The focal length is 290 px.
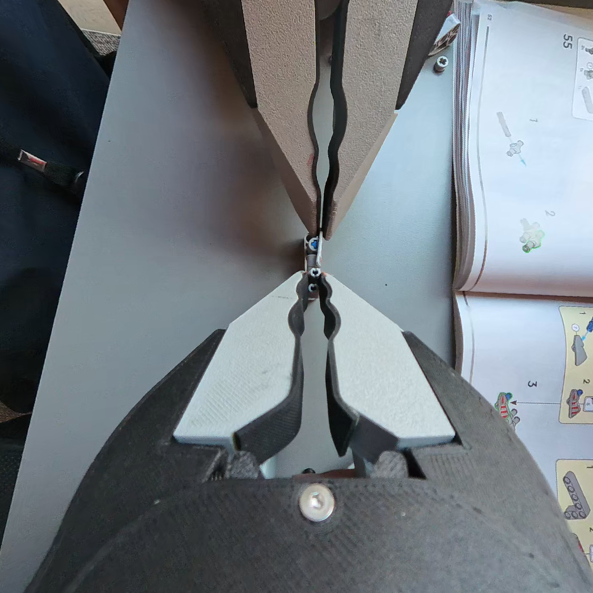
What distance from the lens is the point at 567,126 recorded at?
0.174m

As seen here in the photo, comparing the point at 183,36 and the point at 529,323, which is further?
the point at 183,36

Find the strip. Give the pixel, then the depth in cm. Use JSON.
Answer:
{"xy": [319, 248], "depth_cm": 14.8}

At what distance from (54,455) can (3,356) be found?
20.9 cm

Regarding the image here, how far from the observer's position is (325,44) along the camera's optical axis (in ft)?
0.616

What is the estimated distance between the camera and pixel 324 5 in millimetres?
126

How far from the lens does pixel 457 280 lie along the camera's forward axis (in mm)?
166

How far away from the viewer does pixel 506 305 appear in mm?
164

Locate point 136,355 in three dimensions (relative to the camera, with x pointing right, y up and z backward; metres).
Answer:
(-0.090, -0.034, -0.171)

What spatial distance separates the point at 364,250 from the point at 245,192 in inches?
3.17

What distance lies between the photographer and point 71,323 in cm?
17.4

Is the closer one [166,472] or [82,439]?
[166,472]

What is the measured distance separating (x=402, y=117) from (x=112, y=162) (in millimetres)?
181

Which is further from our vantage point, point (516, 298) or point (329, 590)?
point (516, 298)

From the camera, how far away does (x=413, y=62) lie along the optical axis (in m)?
0.109

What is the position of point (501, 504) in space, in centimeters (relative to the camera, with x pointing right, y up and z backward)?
(3.8, -3.8, -5.0)

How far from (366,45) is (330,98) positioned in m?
0.087

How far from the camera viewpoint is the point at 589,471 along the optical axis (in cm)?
15.5
